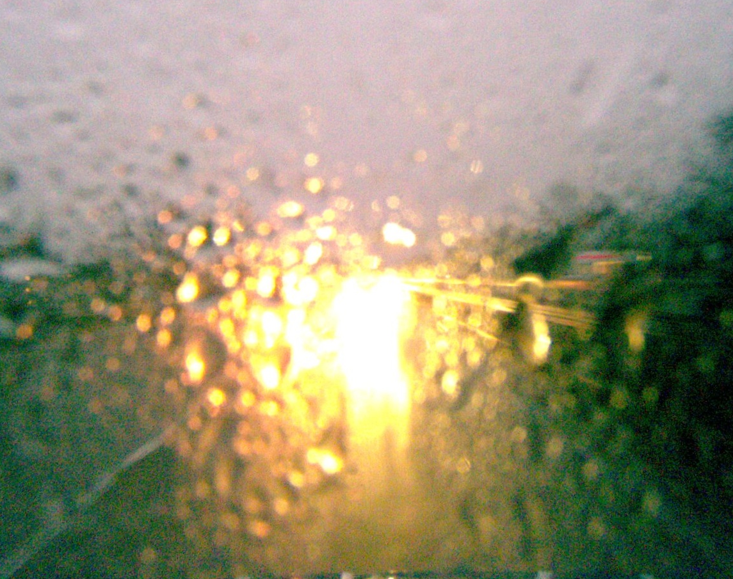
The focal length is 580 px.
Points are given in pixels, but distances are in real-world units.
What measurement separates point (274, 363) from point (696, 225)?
121ft

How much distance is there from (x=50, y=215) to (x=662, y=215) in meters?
38.4

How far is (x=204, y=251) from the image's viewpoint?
154 feet

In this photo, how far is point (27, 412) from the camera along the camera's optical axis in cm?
771

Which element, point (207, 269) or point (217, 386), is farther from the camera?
point (207, 269)

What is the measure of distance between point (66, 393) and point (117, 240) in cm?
3544

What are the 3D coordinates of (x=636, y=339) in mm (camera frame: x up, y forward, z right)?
(-664, 7927, 3605)

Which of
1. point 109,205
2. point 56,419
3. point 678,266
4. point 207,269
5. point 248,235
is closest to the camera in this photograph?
point 56,419

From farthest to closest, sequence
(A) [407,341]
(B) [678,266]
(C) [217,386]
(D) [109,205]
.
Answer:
(D) [109,205], (B) [678,266], (A) [407,341], (C) [217,386]

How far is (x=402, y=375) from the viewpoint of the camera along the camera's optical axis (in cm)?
963

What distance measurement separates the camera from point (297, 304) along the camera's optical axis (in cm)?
3141

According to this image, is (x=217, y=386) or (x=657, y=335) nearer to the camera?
(x=657, y=335)

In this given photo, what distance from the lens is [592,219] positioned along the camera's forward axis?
4816 cm

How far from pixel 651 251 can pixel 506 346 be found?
1622 inches

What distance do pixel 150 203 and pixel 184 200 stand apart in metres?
3.35

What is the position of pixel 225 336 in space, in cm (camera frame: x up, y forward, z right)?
(-140, 1703, -417)

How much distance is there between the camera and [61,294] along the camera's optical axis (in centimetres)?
4161

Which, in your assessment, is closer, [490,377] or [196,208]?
[490,377]

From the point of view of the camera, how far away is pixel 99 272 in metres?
43.8

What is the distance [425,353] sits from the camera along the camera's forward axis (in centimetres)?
1208

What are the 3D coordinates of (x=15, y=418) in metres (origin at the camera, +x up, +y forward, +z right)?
(-1.65, 7.34, -4.51)

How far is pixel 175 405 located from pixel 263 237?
178 feet

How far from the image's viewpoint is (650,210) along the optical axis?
47189mm
